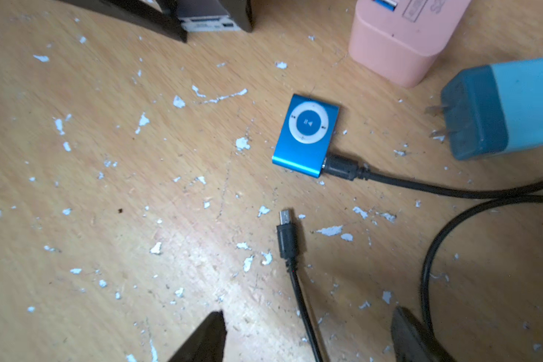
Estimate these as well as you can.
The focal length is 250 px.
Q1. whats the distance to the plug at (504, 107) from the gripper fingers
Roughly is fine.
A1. approx. 5 in

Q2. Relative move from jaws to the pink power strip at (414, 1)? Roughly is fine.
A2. right: 2 in, up: 4 in, forward: 3 in

